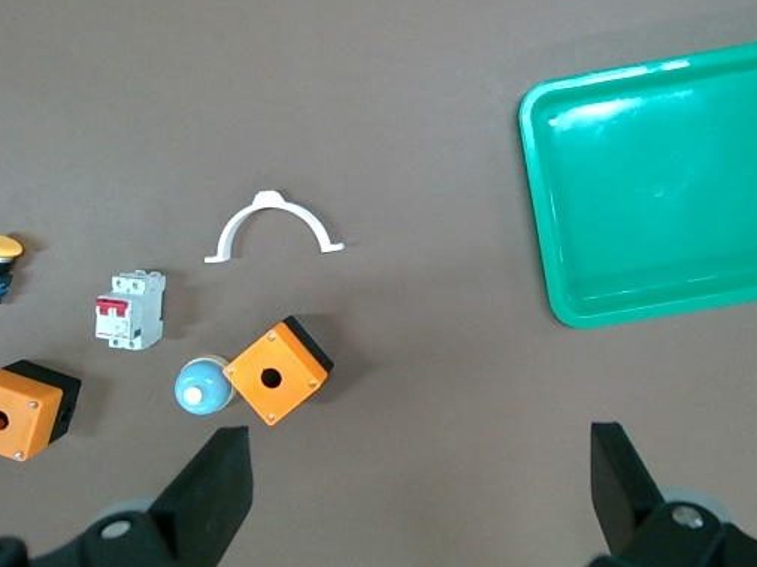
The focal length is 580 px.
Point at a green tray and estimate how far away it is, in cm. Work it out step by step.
Pixel: (692, 178)
Edge pixels: (674, 58), (716, 305)
Apparent size = sqrt((716 - 674)^2 + (305 - 58)^2) = 251 px
True size ≈ 26.2 cm
Depth = focal length * true size / apparent size = 580 * 26.2 / 251 = 60.5 cm
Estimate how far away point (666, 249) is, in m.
0.631
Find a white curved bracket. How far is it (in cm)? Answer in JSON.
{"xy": [268, 199], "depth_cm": 62.5}
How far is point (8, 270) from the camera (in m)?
0.647
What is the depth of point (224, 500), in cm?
13.2
